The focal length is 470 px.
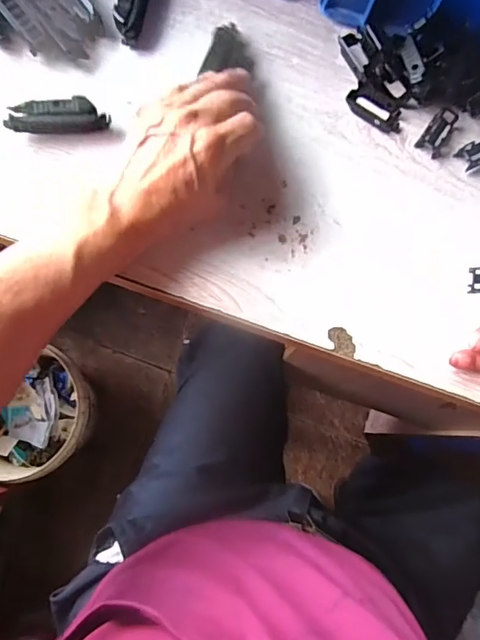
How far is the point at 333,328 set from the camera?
38.2 cm

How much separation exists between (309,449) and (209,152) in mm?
908

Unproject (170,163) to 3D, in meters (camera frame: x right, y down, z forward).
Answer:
(-0.049, -0.107, 0.334)

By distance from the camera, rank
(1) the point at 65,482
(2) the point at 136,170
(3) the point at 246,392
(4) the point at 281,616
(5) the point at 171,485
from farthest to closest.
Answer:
(1) the point at 65,482
(3) the point at 246,392
(5) the point at 171,485
(2) the point at 136,170
(4) the point at 281,616

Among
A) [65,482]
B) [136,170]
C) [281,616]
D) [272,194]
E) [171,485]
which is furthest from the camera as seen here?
[65,482]

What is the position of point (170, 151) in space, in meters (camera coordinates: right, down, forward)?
(-0.049, -0.115, 0.333)

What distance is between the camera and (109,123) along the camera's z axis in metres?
0.396

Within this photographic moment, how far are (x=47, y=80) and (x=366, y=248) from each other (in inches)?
11.96

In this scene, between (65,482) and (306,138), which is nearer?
(306,138)

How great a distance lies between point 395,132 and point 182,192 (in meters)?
0.208

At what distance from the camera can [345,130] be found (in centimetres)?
42.2

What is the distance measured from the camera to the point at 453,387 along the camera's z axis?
1.228 feet

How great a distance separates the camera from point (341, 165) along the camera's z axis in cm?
41.7

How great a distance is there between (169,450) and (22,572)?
2.217 ft

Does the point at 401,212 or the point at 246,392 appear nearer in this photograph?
the point at 401,212

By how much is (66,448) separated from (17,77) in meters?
0.631

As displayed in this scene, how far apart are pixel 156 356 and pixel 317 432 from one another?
0.426 meters

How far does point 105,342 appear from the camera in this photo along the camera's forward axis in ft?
3.710

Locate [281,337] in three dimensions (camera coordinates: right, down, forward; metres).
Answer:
(0.033, 0.015, 0.383)

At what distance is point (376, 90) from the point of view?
0.426 meters

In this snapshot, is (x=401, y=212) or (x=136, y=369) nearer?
(x=401, y=212)

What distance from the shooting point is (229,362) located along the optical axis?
1.961ft

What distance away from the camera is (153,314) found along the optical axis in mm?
1124
